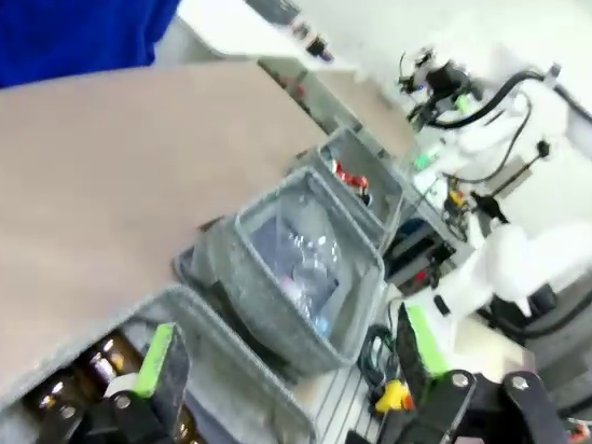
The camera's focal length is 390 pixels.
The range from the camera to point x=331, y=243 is 675 millimetres.
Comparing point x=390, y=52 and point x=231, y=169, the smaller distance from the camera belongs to point x=231, y=169.
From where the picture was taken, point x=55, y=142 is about 434 millimetres away.
